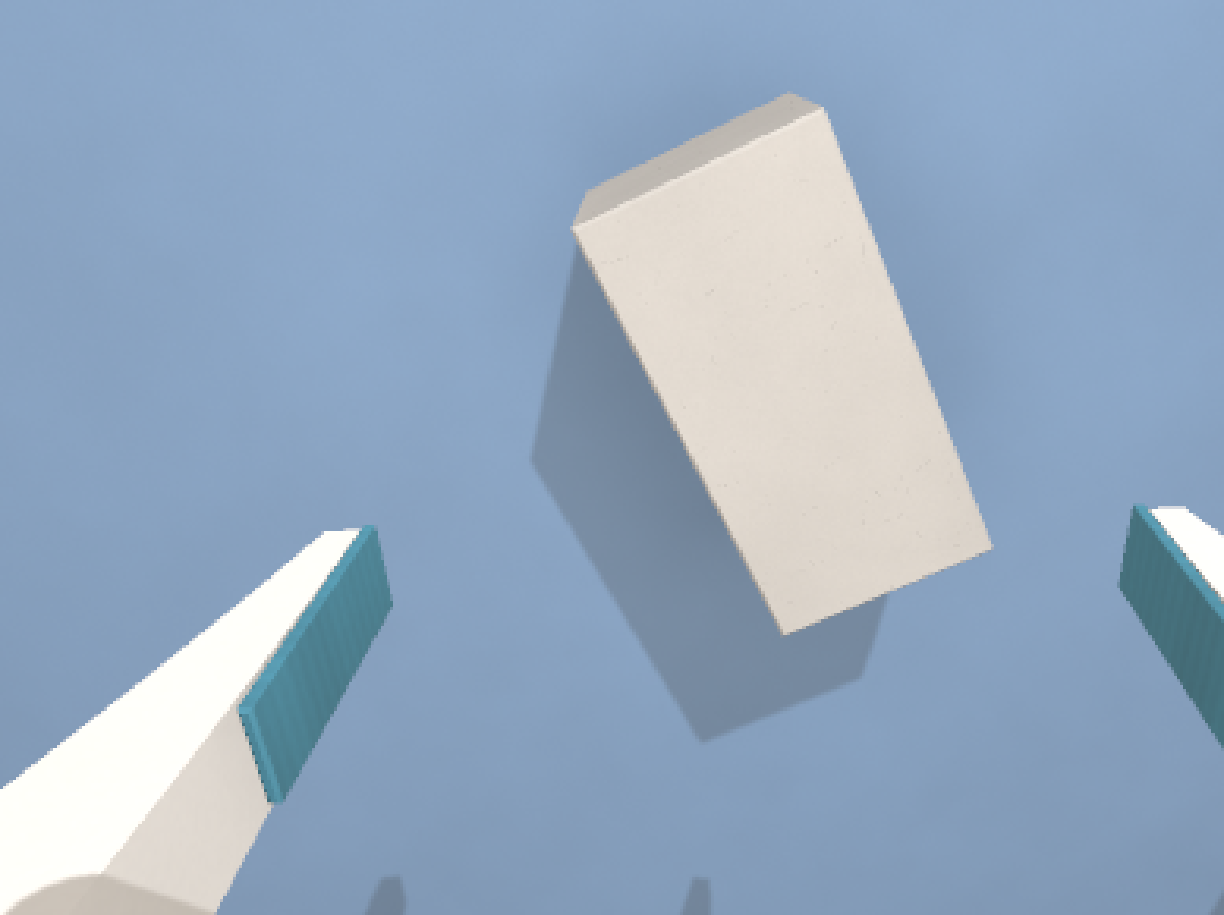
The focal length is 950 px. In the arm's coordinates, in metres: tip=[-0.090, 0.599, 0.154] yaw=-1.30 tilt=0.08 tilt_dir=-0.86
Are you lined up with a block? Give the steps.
Block: pixel (785, 360)
Spot straight below the gripper: (713, 347)
Error right in the image ≈ 0.013 m
Error up in the image ≈ -0.004 m
Image right, in the arm's axes = (cos(yaw), sin(yaw)) = (cos(-1.30), sin(-1.30)) = (0.267, -0.964)
Image up, in the arm's axes = (-sin(yaw), cos(yaw)) = (0.964, 0.267)
Move = error right * image right + error up * image up = 0.013 * (0.267, -0.964) + (-0.004) * (0.964, 0.267) = (0.000, -0.014) m
Target = tip + move = (-0.090, 0.599) + (0.000, -0.014) = (-0.090, 0.585) m
Distance to move = sqrt(0.000^2 + (-0.014)^2) = 0.014 m
Lined up (within 0.02 m)? 0.014 < 0.02, so yes
